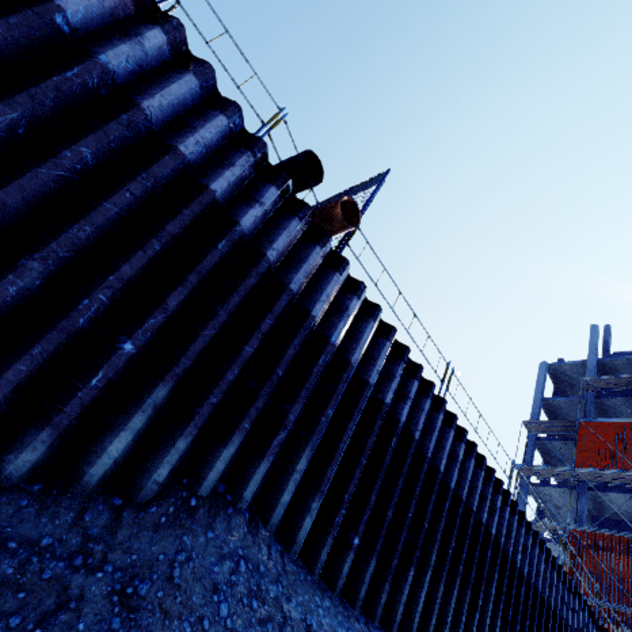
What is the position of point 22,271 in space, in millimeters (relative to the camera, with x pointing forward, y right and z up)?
(3756, -2361, 337)

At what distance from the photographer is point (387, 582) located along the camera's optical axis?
20.0ft

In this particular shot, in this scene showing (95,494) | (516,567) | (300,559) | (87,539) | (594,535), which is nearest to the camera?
(87,539)

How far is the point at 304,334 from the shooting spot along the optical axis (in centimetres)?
582

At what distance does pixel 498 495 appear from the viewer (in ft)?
29.8

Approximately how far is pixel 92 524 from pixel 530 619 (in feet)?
34.7

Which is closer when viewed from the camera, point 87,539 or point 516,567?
point 87,539

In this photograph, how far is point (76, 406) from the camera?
3821mm

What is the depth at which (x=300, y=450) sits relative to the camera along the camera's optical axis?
5.47 metres

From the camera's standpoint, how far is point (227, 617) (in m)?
3.49

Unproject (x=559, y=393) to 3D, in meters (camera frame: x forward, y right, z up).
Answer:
(39.17, 23.26, -7.51)

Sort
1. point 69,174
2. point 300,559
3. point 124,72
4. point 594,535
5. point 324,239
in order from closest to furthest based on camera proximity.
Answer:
1. point 69,174
2. point 124,72
3. point 300,559
4. point 324,239
5. point 594,535

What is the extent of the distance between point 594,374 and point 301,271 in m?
36.9

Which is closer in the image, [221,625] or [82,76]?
[221,625]

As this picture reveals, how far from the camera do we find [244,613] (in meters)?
3.64

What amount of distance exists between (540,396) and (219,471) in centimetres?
3733

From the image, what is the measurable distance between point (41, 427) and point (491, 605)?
8778 mm

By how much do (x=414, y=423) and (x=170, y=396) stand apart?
14.5ft

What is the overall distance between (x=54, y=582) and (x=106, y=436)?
127cm

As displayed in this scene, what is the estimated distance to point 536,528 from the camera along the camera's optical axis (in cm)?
2701

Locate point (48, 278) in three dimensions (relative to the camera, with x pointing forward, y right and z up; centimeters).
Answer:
(395, -227, 30)

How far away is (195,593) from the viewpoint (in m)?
3.50

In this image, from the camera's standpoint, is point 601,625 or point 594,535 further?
point 594,535
